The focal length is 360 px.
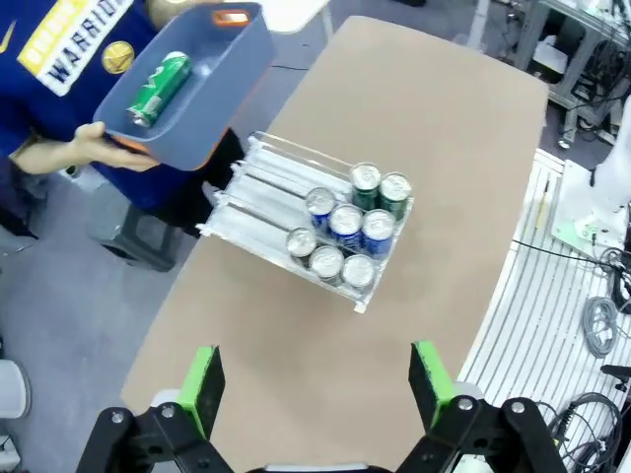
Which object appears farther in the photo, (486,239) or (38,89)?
(486,239)

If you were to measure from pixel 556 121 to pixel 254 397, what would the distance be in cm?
201.0

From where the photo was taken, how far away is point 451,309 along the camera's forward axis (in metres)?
0.633

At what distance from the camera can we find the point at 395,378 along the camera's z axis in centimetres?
61.1

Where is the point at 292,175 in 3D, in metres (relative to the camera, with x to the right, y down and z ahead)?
(-0.052, -0.136, 0.752)

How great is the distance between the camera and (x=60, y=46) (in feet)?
1.326

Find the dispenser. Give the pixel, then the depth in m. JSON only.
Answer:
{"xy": [258, 192], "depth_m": 0.751}

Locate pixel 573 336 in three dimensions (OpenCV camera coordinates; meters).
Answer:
(0.629, 0.238, 0.686)

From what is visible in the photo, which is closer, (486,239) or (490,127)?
(486,239)

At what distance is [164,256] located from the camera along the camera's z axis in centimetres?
163.9

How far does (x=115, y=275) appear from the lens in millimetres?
1732

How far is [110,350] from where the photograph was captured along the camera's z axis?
5.254 feet

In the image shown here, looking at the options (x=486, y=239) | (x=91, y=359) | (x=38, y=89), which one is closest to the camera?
(x=38, y=89)

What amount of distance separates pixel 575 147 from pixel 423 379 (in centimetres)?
206.1

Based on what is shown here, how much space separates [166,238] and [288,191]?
3.891ft

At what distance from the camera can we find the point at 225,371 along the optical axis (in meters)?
0.656

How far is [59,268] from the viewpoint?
1.794 m

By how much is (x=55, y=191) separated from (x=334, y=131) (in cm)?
221.0
